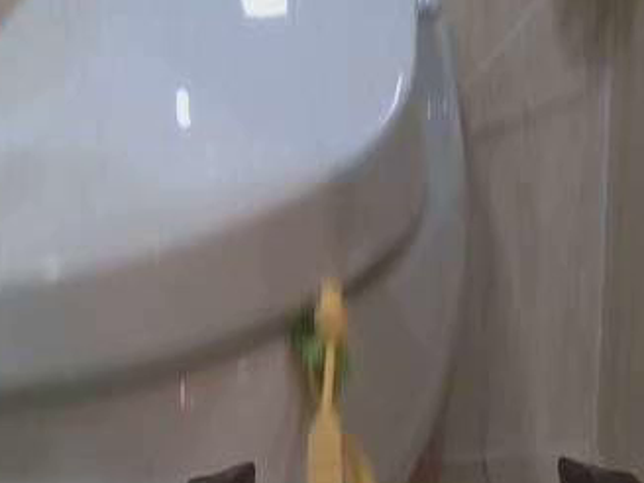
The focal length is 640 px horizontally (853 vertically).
which one closer to camera, the point at <507, 132> or the point at <232, 83>? Answer in a sentence.
Answer:
In the comparison between the point at <507, 132> and the point at <232, 83>, the closer to the camera is the point at <232, 83>.
how far behind the point at <218, 120>, depth-wise, is the point at <603, 132>, in cm? Answer in a sentence.
Answer:
Relative to the point at <218, 120>, the point at <603, 132> is further back by 42.0 cm.
How far away does the point at <505, 218> sit from the point where this was shot, in cm? Answer in a sentence.
Answer:
Along the camera's viewing axis, the point at <505, 218> is 85.6 cm out.
How far is the point at <377, 185> from where the picture was taken, in cm? Answer in a sentence.
Answer:
The distance from the camera to the point at <377, 185> is 36.2 cm.
From this vantage point, how far off is the point at <101, 332>, in cm? Answer in a sentence.
Answer:
The point at <101, 332> lies at roughly 27.8 cm from the camera.
